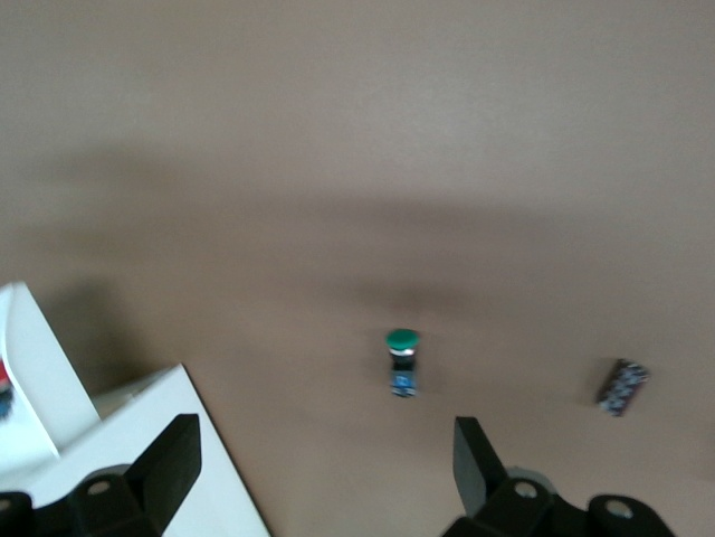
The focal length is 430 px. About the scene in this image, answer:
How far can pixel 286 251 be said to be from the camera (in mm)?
549

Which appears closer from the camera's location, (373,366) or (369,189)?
(369,189)

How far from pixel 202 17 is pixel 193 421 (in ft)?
1.67

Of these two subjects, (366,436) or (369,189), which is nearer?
(369,189)

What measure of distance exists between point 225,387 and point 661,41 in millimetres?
658

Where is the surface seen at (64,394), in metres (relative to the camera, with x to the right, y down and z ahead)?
(-0.322, 0.135, 0.466)

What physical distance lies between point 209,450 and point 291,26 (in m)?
0.56

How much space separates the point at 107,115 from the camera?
548 millimetres

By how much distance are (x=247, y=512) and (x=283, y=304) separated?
0.33 m

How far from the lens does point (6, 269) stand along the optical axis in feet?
2.10

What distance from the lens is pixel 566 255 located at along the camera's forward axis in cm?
48.6

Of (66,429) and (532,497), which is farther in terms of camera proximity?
(66,429)

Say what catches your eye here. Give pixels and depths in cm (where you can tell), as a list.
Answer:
- small dark component [620,386]: 48.9 cm
- cabinet [145,437]
- green-capped button [401,358]: 51.8 cm

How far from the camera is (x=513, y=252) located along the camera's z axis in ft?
1.63

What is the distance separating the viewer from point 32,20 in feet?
1.76

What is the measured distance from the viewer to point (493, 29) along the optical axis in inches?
17.45

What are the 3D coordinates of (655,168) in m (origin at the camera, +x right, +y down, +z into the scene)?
(0.308, -0.106, 0.447)

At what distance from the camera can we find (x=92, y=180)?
0.58m
